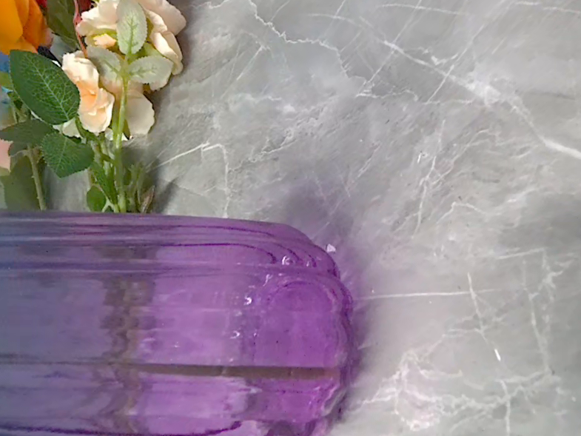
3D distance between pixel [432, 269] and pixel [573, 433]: 7.7 centimeters.
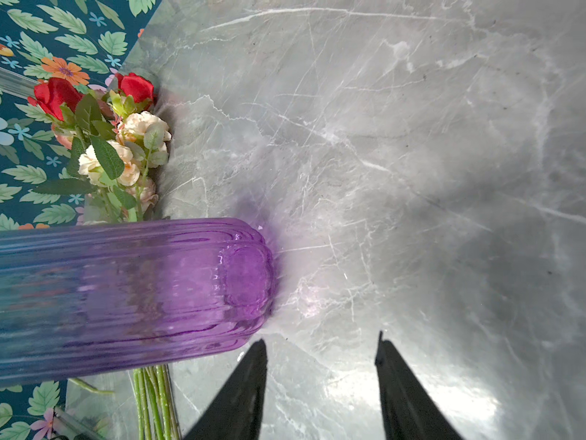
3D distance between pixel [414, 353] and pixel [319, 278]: 7.6 centimeters.
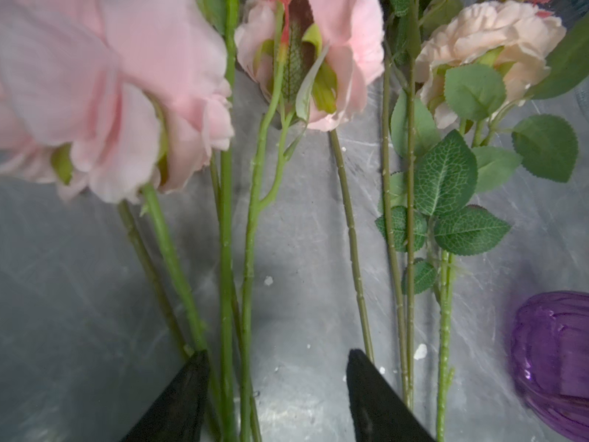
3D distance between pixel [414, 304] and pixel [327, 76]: 14.6 centimeters.
